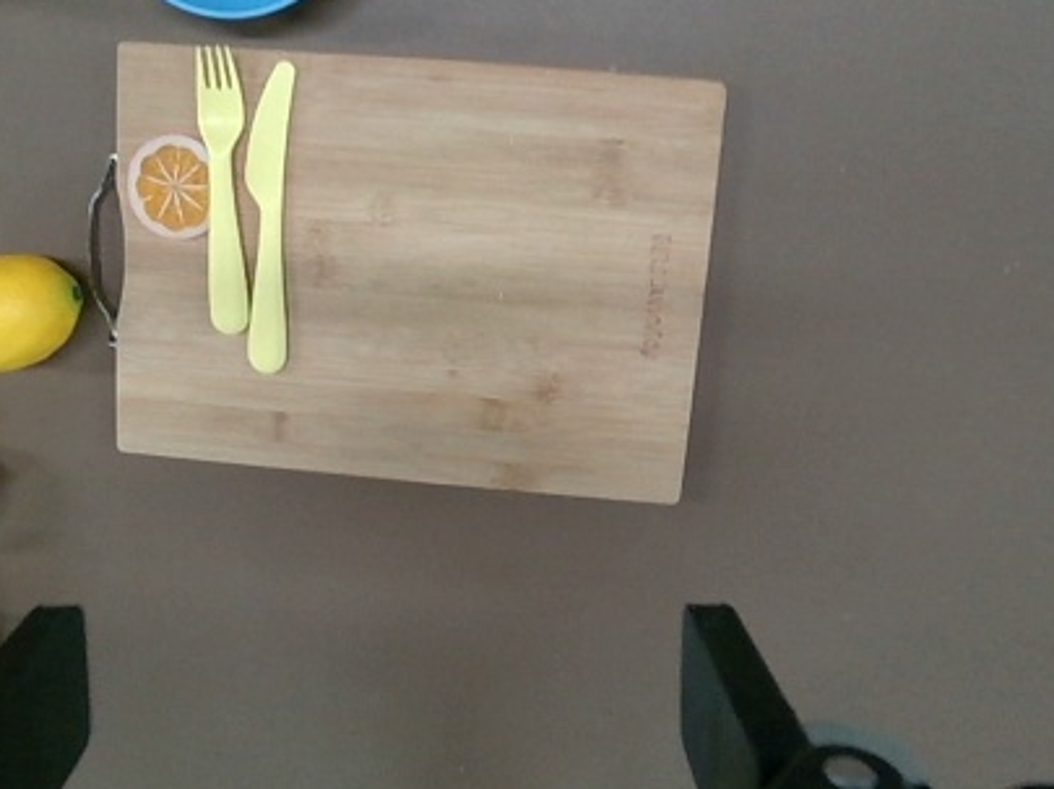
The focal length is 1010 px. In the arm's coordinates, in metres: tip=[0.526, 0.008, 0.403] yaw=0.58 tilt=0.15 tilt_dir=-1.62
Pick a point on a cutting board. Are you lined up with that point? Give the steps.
Cutting board: at (498, 222)
Where the gripper would land: (495, 209)
Gap right in the picture ~ 0.001 m
Gap up in the picture ~ -0.007 m
Picture right, in the arm's axes = (cos(yaw), sin(yaw)) = (cos(0.58), sin(0.58)) = (0.836, 0.548)
Picture up, in the arm's axes = (-sin(yaw), cos(yaw)) = (-0.548, 0.836)
Move = gap right * picture right + gap up * picture up = 0.001 * (0.836, 0.548) + (-0.007) * (-0.548, 0.836) = (0.005, -0.005) m
New position = tip + move = (0.526, 0.008) + (0.005, -0.005) = (0.531, 0.003) m
Distance to move = sqrt(0.005**2 + (-0.005)**2) = 0.007 m
Lined up (within 0.02 m)? 0.007 < 0.02, so yes
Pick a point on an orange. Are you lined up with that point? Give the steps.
Orange: at (167, 170)
Where the gripper would land: (495, 209)
Gap right in the picture ~ -0.179 m
Gap up in the picture ~ 0.024 m
Picture right, in the arm's axes = (cos(yaw), sin(yaw)) = (cos(0.58), sin(0.58)) = (0.836, 0.548)
Picture up, in the arm's axes = (-sin(yaw), cos(yaw)) = (-0.548, 0.836)
Move = gap right * picture right + gap up * picture up = -0.179 * (0.836, 0.548) + 0.024 * (-0.548, 0.836) = (-0.163, -0.078) m
New position = tip + move = (0.526, 0.008) + (-0.163, -0.078) = (0.363, -0.070) m
Distance to move = sqrt((-0.163)**2 + (-0.078)**2) = 0.181 m
Lined up (within 0.02 m)? 0.181 >= 0.02, so no
